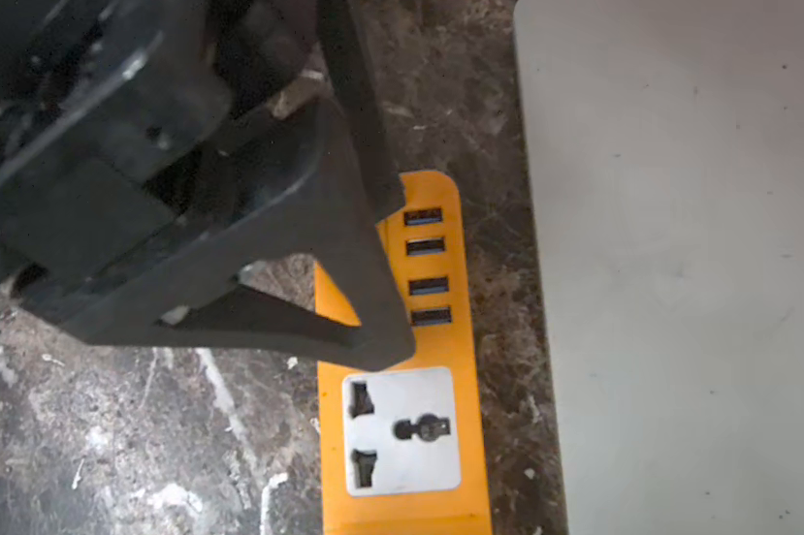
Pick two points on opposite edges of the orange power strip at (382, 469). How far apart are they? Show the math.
Physical size ≈ 4.8 cm
Edges: (322, 475), (484, 459)
Size in pixels = sqrt((484 - 322)^2 + (475 - 459)^2) = 163 px
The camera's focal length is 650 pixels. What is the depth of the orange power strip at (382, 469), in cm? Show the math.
Depth = focal length * physical size / size in pixels = 650 * 4.8 / 163 = 19.1 cm
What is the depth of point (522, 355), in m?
0.226
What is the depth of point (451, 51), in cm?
25.8
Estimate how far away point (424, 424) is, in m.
0.194
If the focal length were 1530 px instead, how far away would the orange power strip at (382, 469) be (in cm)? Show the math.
Depth = focal length * physical size / size in pixels = 1530 * 4.8 / 163 = 45.1 cm
